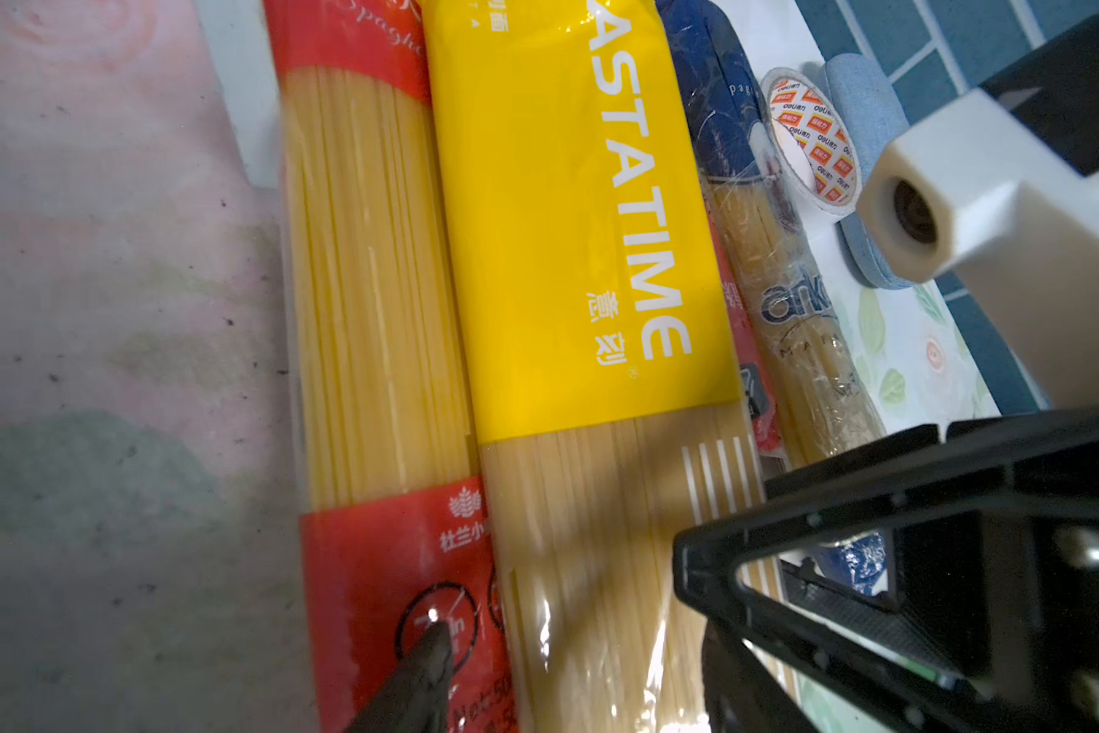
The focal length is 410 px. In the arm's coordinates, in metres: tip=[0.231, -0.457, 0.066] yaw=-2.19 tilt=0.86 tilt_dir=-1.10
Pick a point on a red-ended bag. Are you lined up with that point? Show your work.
Red-ended bag: pixel (371, 284)
Going straight down, the gripper lands at: (559, 615)
Gap right in the picture ≈ -0.051 m
Gap up in the picture ≈ 0.077 m
Picture right, in the arm's axes = (cos(yaw), sin(yaw)) = (cos(-2.19), sin(-2.19)) = (-0.580, -0.814)
Picture up, in the arm's axes = (-sin(yaw), cos(yaw)) = (0.814, -0.580)
Move = gap right * picture right + gap up * picture up = -0.051 * (-0.580, -0.814) + 0.077 * (0.814, -0.580) = (0.092, -0.003) m
Goal = tip + move = (0.231, -0.457) + (0.092, -0.003) = (0.323, -0.460) m
Distance to move = sqrt(0.092^2 + (-0.003)^2) = 0.092 m
Lined up (within 0.02 m)? 0.092 >= 0.02, so no
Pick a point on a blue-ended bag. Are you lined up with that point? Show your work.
Blue-ended bag: pixel (792, 316)
Going straight down, the gripper lands at: (559, 615)
Gap right in the picture ≈ 0.120 m
Gap up in the picture ≈ 0.104 m
Picture right, in the arm's axes = (cos(yaw), sin(yaw)) = (cos(-2.19), sin(-2.19)) = (-0.580, -0.814)
Picture up, in the arm's axes = (-sin(yaw), cos(yaw)) = (0.814, -0.580)
Move = gap right * picture right + gap up * picture up = 0.120 * (-0.580, -0.814) + 0.104 * (0.814, -0.580) = (0.015, -0.158) m
Goal = tip + move = (0.231, -0.457) + (0.015, -0.158) = (0.246, -0.615) m
Distance to move = sqrt(0.015^2 + (-0.158)^2) = 0.159 m
Lined up (within 0.02 m)? 0.159 >= 0.02, so no
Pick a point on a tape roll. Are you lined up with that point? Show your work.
Tape roll: pixel (811, 142)
Going straight down, the gripper lands at: (559, 615)
Gap right in the picture ≈ 0.189 m
Gap up in the picture ≈ 0.241 m
Picture right, in the arm's axes = (cos(yaw), sin(yaw)) = (cos(-2.19), sin(-2.19)) = (-0.580, -0.814)
Picture up, in the arm's axes = (-sin(yaw), cos(yaw)) = (0.814, -0.580)
Move = gap right * picture right + gap up * picture up = 0.189 * (-0.580, -0.814) + 0.241 * (0.814, -0.580) = (0.087, -0.294) m
Goal = tip + move = (0.231, -0.457) + (0.087, -0.294) = (0.318, -0.751) m
Distance to move = sqrt(0.087^2 + (-0.294)^2) = 0.307 m
Lined up (within 0.02 m)? 0.307 >= 0.02, so no
